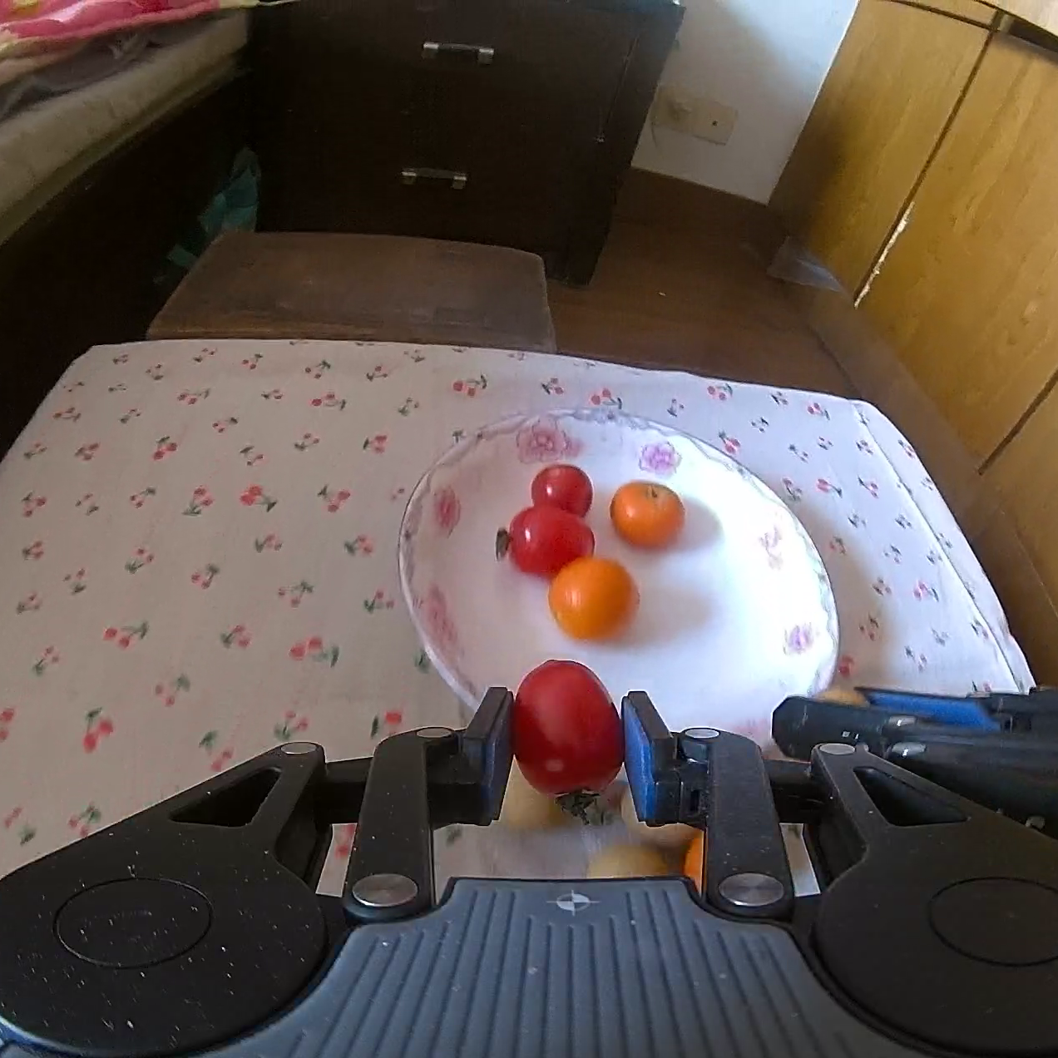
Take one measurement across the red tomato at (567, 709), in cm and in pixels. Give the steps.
True size ≈ 3.2 cm
Edge pixels: (567, 660), (567, 792)
Apparent size = 792 - 660 = 132 px
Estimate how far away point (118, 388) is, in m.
0.280
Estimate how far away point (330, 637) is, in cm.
23.0
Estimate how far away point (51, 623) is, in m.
0.189
